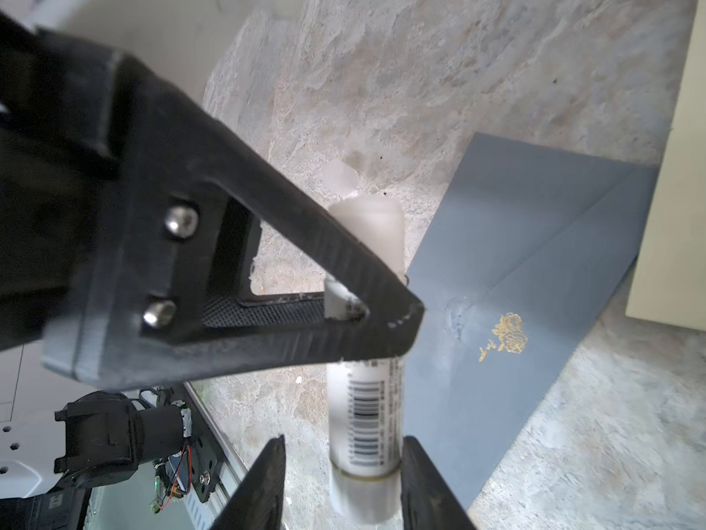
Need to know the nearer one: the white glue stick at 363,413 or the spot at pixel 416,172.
The white glue stick at 363,413.

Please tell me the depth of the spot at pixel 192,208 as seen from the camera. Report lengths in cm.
6.5 cm.

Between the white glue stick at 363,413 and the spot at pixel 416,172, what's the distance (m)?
0.200 m.

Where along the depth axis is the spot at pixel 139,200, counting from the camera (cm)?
5.9 cm.

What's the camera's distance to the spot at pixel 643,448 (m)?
0.148 m.

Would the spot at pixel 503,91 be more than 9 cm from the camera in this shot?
Yes.

